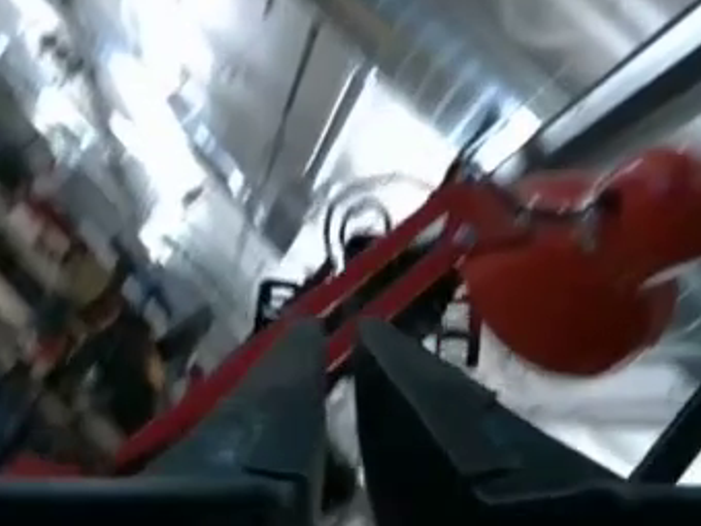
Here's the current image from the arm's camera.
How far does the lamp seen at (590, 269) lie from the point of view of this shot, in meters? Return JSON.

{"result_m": 0.360}

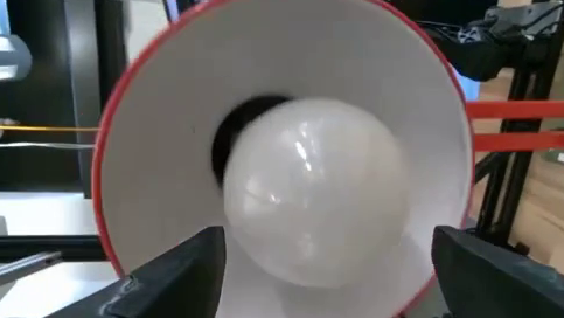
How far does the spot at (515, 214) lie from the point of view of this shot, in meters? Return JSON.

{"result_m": 0.715}

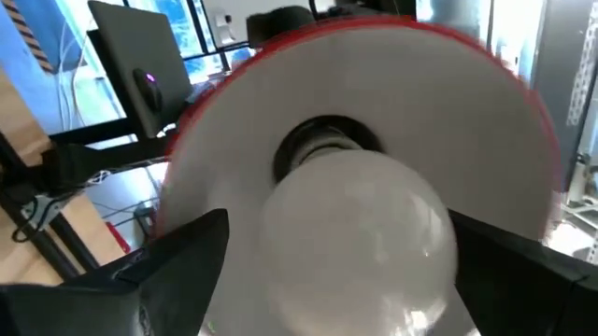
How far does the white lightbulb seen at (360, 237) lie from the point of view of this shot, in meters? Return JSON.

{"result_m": 0.071}

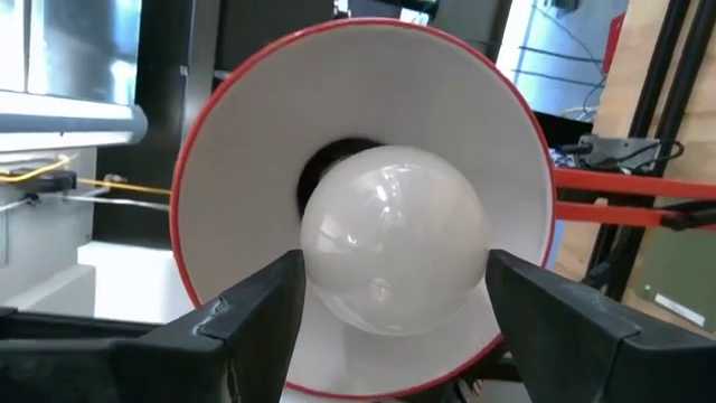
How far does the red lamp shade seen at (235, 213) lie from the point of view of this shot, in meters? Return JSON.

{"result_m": 0.155}

